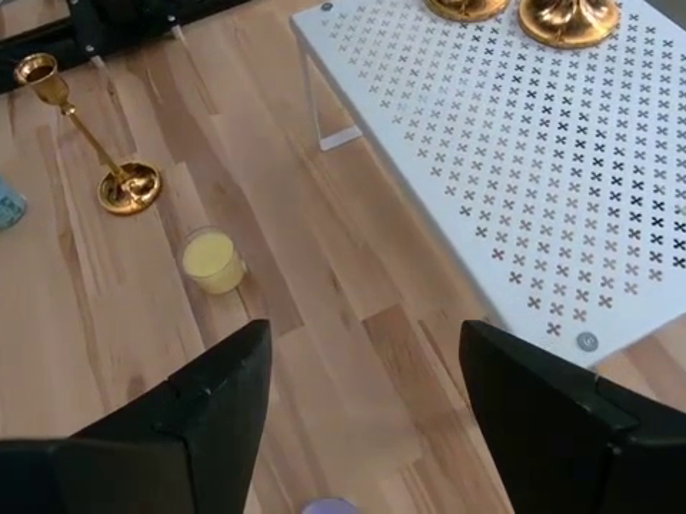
Query: quick one: x, y, z of the yellow candle from the camera in m? axes x right, y down, z forward.
Result: (-0.100, 0.002, 0.398)
